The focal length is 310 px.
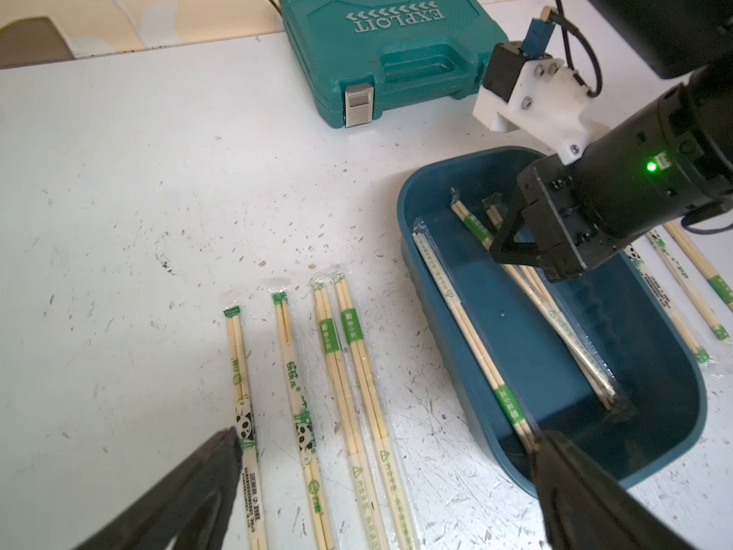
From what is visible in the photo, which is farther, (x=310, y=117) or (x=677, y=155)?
(x=310, y=117)

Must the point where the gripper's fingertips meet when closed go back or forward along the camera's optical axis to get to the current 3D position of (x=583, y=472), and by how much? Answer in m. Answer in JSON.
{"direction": "back", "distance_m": 0.024}

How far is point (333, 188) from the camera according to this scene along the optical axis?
328 millimetres

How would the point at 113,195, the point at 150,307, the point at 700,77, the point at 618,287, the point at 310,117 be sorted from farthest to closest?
1. the point at 310,117
2. the point at 113,195
3. the point at 150,307
4. the point at 618,287
5. the point at 700,77

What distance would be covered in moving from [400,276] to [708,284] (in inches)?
12.65

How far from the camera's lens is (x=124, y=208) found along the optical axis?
31.3 centimetres

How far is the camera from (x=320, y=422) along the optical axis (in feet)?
0.790

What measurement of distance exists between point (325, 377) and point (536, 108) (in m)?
0.239

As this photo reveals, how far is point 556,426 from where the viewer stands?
0.775 feet

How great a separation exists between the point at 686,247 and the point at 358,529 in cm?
40.8

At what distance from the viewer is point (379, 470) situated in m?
0.226

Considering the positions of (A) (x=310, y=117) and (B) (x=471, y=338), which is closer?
(B) (x=471, y=338)

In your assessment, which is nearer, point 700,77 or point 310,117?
point 700,77

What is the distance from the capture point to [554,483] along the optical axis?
0.082 m

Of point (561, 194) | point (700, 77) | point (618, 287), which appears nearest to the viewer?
point (700, 77)

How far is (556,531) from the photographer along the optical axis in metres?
0.081

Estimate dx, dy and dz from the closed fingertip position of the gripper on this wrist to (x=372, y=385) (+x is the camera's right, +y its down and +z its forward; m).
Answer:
(-0.002, 0.033, 0.152)

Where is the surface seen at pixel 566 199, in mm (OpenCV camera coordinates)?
(118, -41, 172)

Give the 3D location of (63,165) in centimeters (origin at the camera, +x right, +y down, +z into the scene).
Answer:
(-30.2, -10.3, 33.2)

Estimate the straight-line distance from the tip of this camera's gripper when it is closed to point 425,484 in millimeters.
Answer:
163

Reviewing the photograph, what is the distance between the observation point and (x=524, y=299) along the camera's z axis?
0.278 m

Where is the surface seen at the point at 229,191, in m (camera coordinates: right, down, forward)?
(-0.137, -0.079, 0.323)

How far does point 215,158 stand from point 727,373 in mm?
537

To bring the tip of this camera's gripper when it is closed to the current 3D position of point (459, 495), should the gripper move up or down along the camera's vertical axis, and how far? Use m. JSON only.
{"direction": "down", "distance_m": 0.101}

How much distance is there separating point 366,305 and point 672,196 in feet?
0.697

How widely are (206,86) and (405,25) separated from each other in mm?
247

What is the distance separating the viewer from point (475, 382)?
24.9 cm
